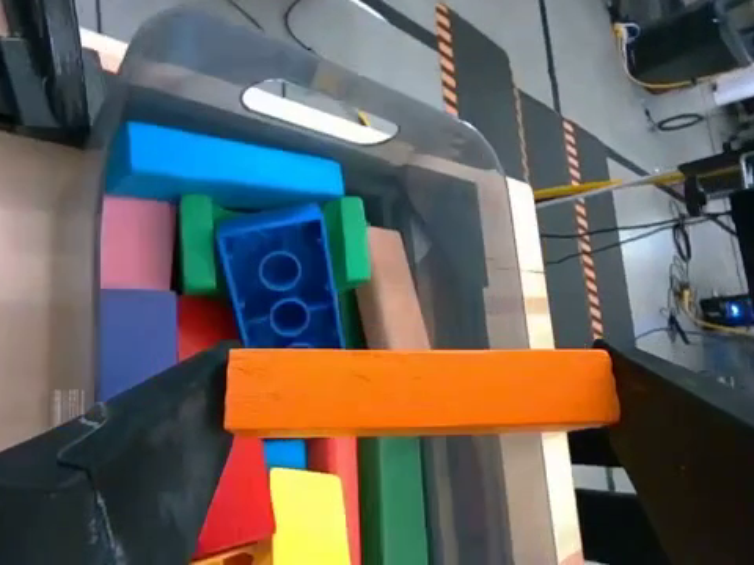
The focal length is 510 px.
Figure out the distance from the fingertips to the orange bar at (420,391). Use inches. My estimate: 0.8 inches.
